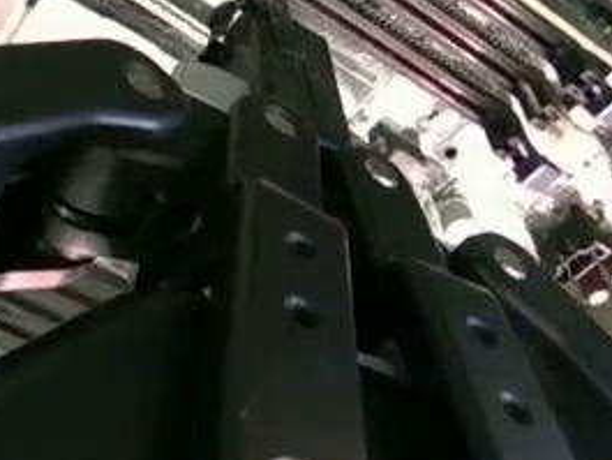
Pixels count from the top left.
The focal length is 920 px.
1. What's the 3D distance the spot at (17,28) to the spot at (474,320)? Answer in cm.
11.8 cm
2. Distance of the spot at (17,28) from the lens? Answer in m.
0.176 m
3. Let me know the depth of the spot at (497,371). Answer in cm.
9.3 cm
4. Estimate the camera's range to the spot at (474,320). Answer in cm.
9.9 cm
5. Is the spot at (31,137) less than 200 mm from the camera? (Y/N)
Y
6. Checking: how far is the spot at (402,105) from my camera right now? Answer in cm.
20.6 cm
